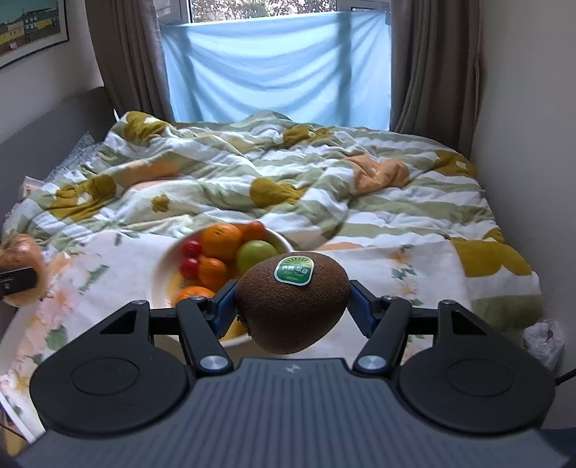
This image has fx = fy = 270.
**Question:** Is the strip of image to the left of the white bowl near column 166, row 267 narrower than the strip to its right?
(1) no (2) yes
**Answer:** (2)

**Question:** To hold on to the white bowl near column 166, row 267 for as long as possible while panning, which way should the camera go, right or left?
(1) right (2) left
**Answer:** (2)

